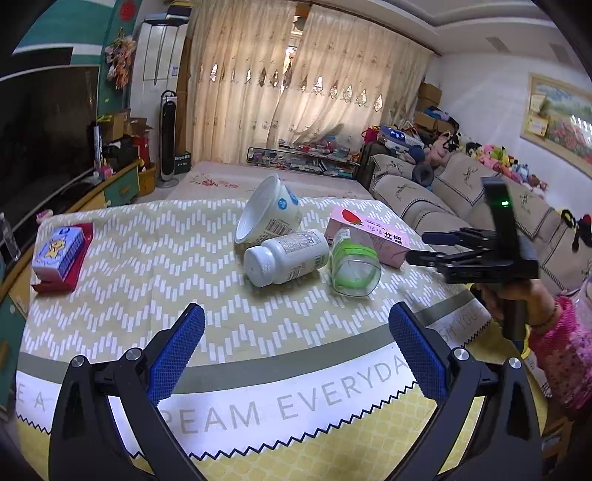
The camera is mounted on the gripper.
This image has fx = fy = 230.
1. Need the farther of the white pill bottle located at (x=287, y=256) and the sofa located at (x=463, y=200) from the camera.
A) the white pill bottle B) the sofa
B
2. Need the farther of the patterned tablecloth located at (x=148, y=259) and the surface at (x=332, y=84) from the camera.
A) the patterned tablecloth located at (x=148, y=259) B) the surface at (x=332, y=84)
B
3. Need the farther of the surface at (x=365, y=330) and the surface at (x=454, y=107) from the camera.
A) the surface at (x=365, y=330) B) the surface at (x=454, y=107)
B
4. Need the farther of the surface at (x=218, y=199) and the tipped white bowl-shaped cup located at (x=268, y=209) from the camera.
A) the tipped white bowl-shaped cup located at (x=268, y=209) B) the surface at (x=218, y=199)
B
